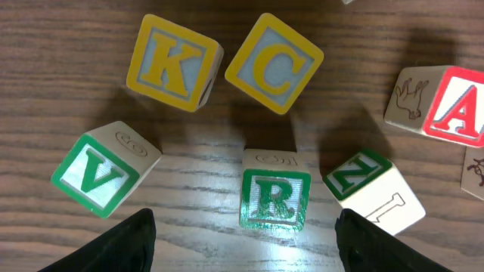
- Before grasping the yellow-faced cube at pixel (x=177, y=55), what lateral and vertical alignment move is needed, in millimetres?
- Move the gripper 25 mm to the left and 59 mm up.
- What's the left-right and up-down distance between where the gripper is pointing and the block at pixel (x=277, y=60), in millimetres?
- About 14 mm to the right and 57 mm up.
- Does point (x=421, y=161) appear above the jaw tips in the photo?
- Yes.
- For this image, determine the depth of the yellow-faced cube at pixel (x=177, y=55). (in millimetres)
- Close to 95 mm.
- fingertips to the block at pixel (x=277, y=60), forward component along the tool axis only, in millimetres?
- Estimated 28 mm.
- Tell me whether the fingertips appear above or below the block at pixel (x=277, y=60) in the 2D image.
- The fingertips appear below the block at pixel (x=277, y=60) in the 2D image.
